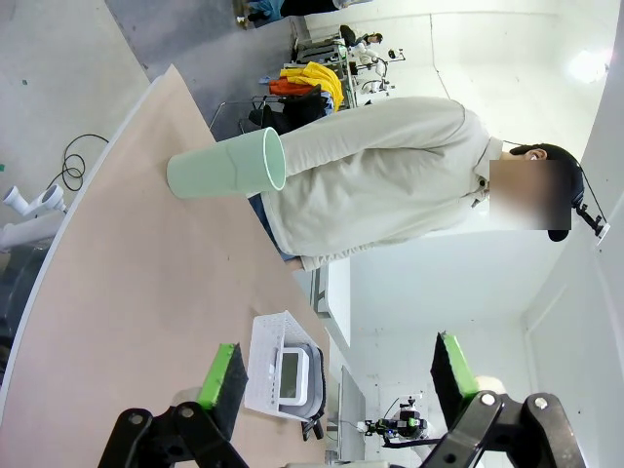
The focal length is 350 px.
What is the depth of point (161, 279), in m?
0.45
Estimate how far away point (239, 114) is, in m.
2.62
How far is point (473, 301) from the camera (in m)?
3.27
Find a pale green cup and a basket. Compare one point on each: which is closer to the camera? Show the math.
Pale green cup: pixel (229, 169), depth ~ 44.6 cm
Basket: pixel (261, 374), depth ~ 65.5 cm
Depths: 44.6 < 65.5
Answer: pale green cup
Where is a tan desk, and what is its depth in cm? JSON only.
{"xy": [118, 293], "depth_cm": 36.7}
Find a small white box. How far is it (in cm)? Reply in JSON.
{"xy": [291, 372], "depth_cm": 78.0}
